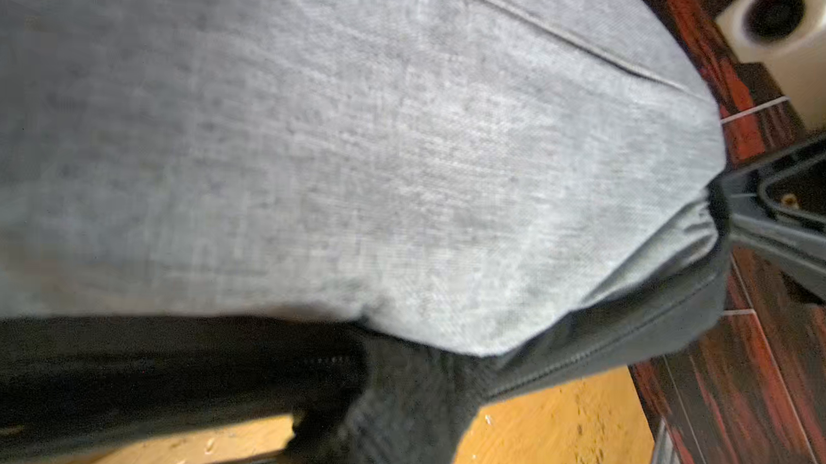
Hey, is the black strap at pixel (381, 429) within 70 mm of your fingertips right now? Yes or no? yes
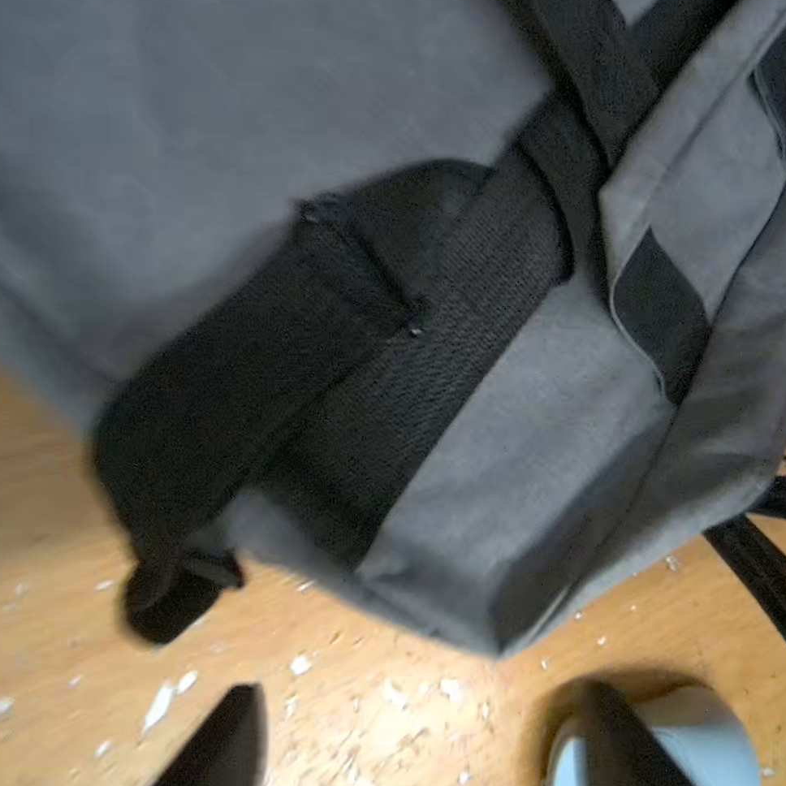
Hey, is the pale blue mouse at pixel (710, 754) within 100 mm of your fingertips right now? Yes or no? no
